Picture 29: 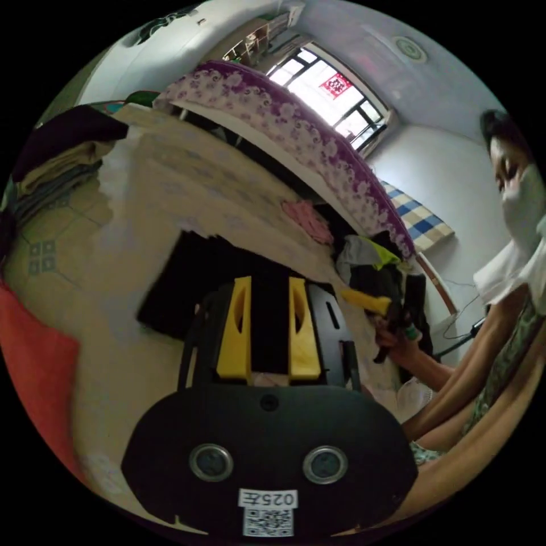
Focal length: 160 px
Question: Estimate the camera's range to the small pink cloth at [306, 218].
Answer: The small pink cloth at [306, 218] has a depth from the camera of 104.5 cm.

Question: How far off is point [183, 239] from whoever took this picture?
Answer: The distance from the camera to point [183, 239] is 34.9 cm.

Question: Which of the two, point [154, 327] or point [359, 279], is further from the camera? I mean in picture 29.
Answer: Between point [154, 327] and point [359, 279], the one lying at greater depth is point [359, 279].

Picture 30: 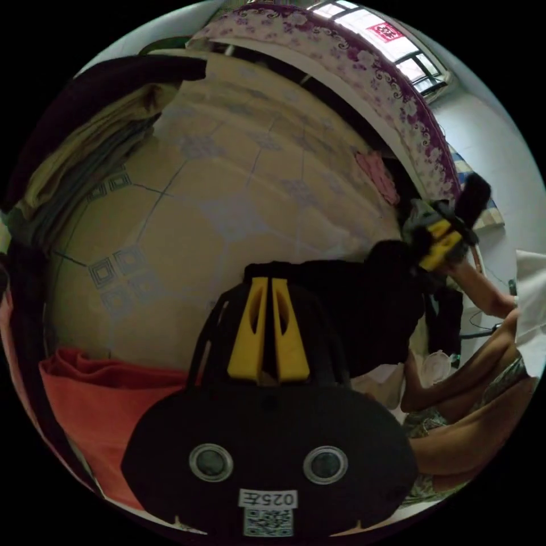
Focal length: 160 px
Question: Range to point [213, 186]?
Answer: Looking through the camera, point [213, 186] is about 24.8 cm away.

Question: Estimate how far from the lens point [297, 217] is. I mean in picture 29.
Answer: Point [297, 217] sits 101.1 cm from the camera.

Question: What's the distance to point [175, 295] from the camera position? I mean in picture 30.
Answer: The distance from the camera to point [175, 295] is 18.9 cm.

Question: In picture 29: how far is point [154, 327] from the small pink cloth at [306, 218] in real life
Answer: The straight-line distance between the small pink cloth at [306, 218] and point [154, 327] is 105.6 cm.

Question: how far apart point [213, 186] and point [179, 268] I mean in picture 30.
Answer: Point [179, 268] lies at a distance from point [213, 186] of about 16.5 cm.

